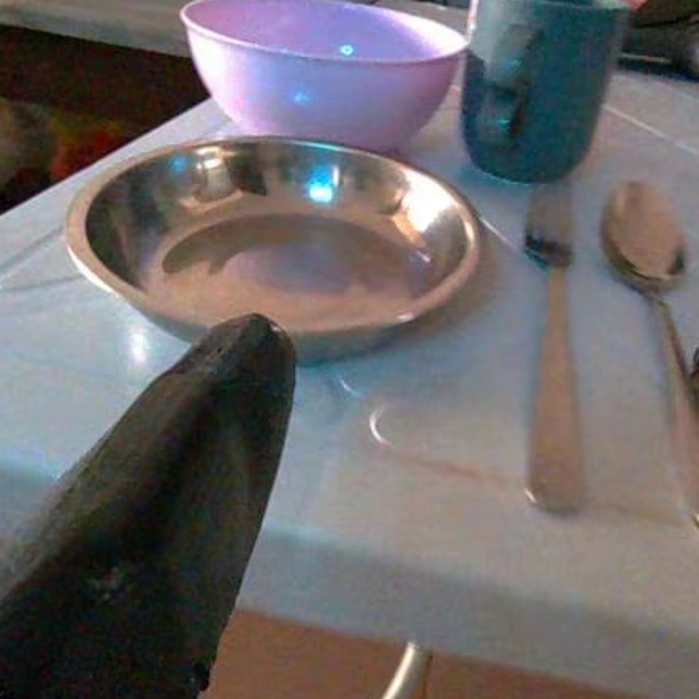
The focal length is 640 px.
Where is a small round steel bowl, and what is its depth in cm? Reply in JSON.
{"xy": [341, 243], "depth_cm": 26.8}
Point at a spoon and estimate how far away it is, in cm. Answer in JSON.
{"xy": [641, 235], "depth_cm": 29.0}
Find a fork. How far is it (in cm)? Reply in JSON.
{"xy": [557, 458], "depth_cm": 18.8}
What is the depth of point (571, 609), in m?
0.15
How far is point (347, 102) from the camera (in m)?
0.29
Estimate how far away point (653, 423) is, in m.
0.21
